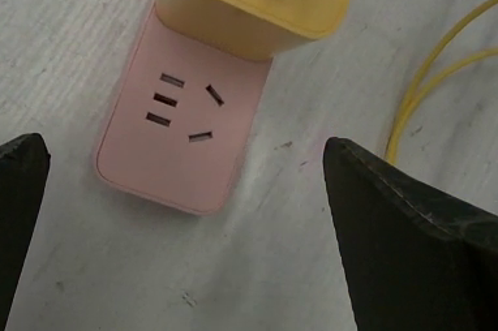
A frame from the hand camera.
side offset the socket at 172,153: 0.3 centimetres left
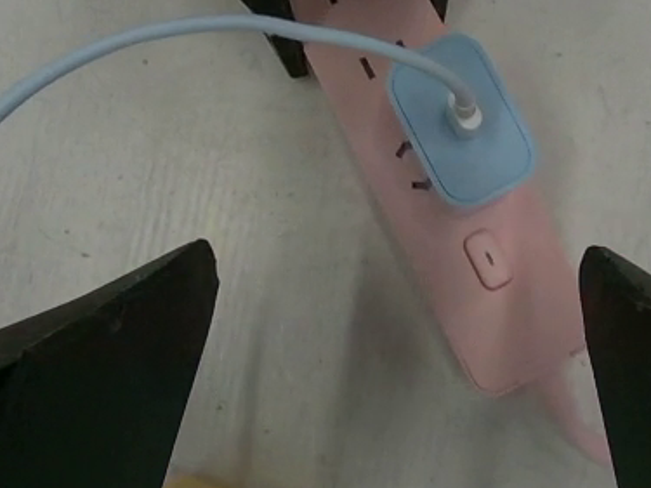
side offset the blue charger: 1.9 centimetres right
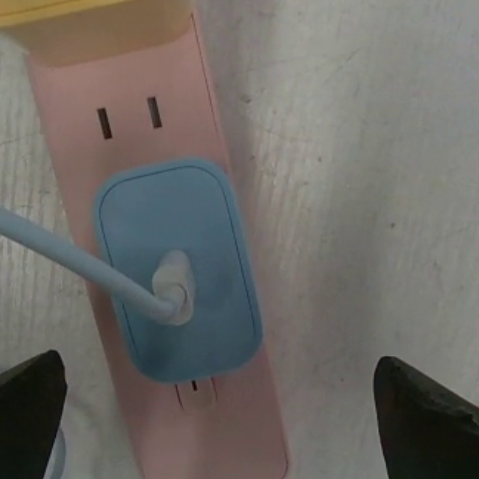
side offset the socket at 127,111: 2.2 centimetres left
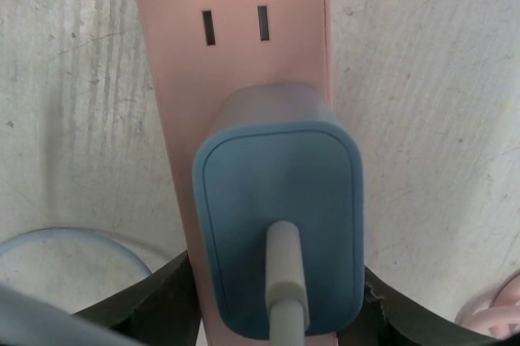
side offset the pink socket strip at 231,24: 0.7 centimetres left
